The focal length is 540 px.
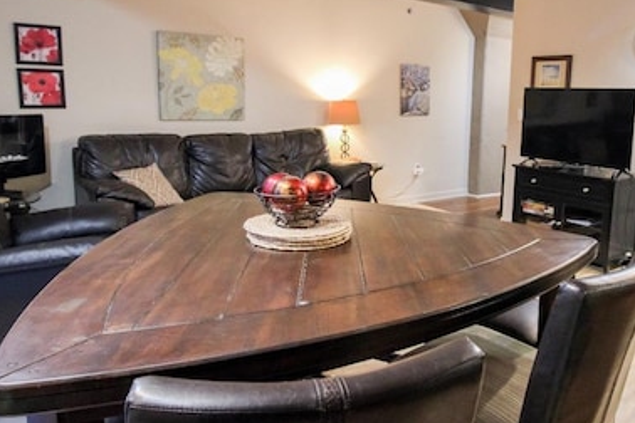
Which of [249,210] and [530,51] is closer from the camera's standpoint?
[249,210]

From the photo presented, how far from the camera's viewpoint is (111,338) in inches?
41.3

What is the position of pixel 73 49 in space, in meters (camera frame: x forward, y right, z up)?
(4.62, -1.93, 1.32)

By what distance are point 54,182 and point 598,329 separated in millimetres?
4546

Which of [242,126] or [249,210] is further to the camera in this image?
[242,126]

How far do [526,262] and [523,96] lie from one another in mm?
3912

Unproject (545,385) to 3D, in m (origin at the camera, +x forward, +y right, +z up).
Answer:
(1.08, 0.47, -0.36)

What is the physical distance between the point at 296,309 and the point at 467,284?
42 cm

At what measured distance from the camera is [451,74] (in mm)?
6853

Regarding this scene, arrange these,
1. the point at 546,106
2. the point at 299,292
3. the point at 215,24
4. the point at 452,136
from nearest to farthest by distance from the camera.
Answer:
the point at 299,292 → the point at 546,106 → the point at 215,24 → the point at 452,136

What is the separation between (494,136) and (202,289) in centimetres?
663

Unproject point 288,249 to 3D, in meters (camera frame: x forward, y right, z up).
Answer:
(1.60, -0.08, -0.11)

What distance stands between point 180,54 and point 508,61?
4.45 metres

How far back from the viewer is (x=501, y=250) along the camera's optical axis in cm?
155

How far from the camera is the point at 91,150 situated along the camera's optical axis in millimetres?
4478

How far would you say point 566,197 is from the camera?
4124 mm

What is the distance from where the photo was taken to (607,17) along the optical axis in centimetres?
419

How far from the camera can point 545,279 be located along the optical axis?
1.34 m

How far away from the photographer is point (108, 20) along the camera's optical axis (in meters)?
4.71

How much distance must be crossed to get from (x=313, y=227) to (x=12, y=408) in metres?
0.96

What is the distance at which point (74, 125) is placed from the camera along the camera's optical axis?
15.5 feet

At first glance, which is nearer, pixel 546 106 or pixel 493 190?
pixel 546 106

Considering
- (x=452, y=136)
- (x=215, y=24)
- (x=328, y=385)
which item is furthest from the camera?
(x=452, y=136)
